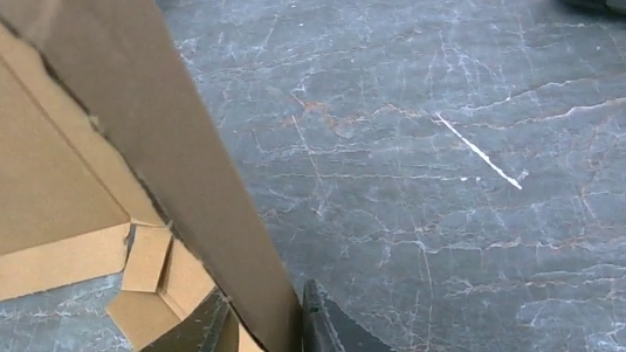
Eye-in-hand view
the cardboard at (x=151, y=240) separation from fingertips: 15.5 cm
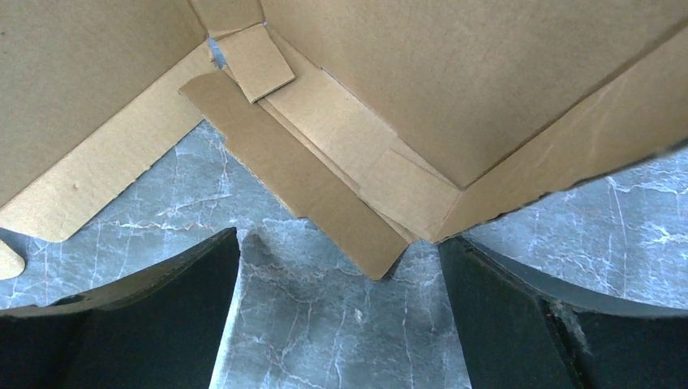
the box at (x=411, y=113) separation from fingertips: 5.8 cm
